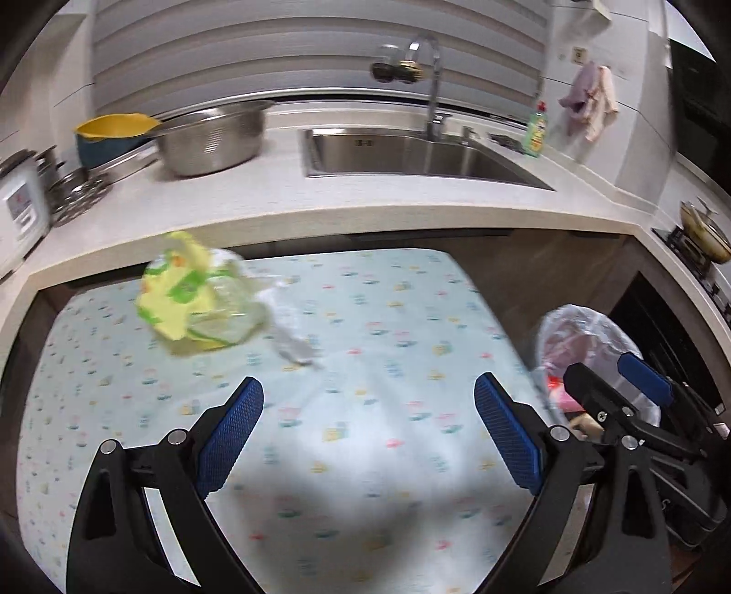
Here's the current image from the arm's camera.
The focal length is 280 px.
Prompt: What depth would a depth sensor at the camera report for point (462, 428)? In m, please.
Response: about 0.215 m

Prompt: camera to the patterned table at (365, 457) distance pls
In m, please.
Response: about 0.197 m

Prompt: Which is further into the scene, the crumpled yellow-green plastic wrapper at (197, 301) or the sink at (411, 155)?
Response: the sink

